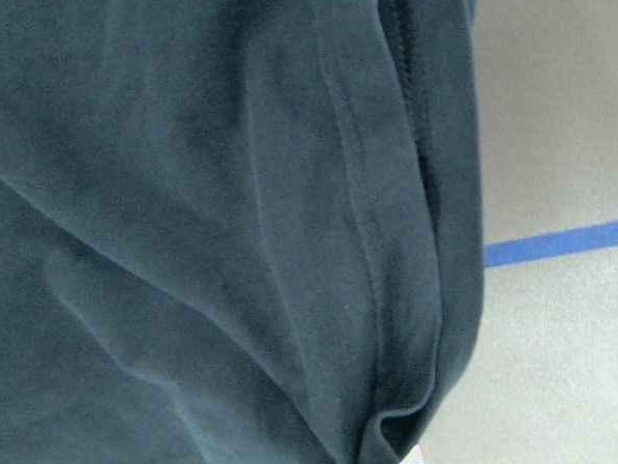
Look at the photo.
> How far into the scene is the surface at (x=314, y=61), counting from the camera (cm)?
I'd estimate 13.8 centimeters.
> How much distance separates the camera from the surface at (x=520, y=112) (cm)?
Approximately 17.2 centimeters.
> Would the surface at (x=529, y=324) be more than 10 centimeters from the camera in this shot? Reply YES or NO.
YES
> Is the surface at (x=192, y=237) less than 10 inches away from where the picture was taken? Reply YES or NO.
YES
